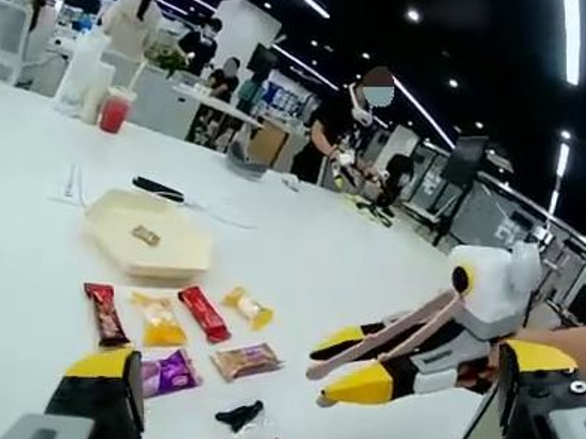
| the purple pack near (168, 373) camera depth | 0.263 m. |
| the red drink cup near (114, 111) camera depth | 0.752 m. |
| the point at (301, 102) camera depth | 5.545 m. |
| the dark red bar near (104, 313) camera depth | 0.281 m. |
| the beige hexagonal container near (144, 238) camera depth | 0.451 m. |
